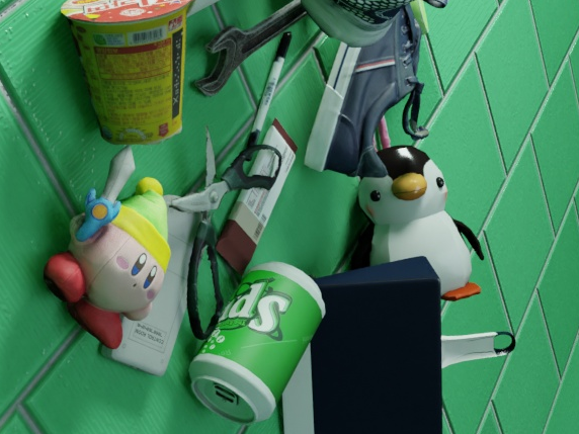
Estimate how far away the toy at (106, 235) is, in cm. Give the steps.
Opposite edges: (160, 184), (75, 319)
True size across the view ≈ 12.9 cm
Size in the image = √((160 - 75)² + (319 - 184)²) = 160 px
Focal length ≈ 930 px
Distance from the camera = focal length · true size / size in the image = 930 · 12.9 / 160 = 75.0 cm
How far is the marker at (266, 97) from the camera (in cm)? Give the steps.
Opposite edges: (289, 32), (250, 147)
True size across the view ≈ 12.6 cm
Size in the image = √((289 - 250)² + (147 - 32)²) = 121 px
Distance from the camera = focal length · true size / size in the image = 930 · 12.6 / 121 = 96.8 cm
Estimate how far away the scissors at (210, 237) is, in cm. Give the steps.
Opposite edges: (260, 123), (199, 340)
True size across the view ≈ 21.1 cm
Size in the image = √((260 - 199)² + (340 - 123)²) = 225 px
Distance from the camera = focal length · true size / size in the image = 930 · 21.1 / 225 = 87.2 cm
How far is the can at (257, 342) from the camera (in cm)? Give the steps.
Opposite edges: (295, 266), (218, 414)
True size across the view ≈ 15.9 cm
Size in the image = √((295 - 218)² + (414 - 266)²) = 167 px
Distance from the camera = focal length · true size / size in the image = 930 · 15.9 / 167 = 88.5 cm
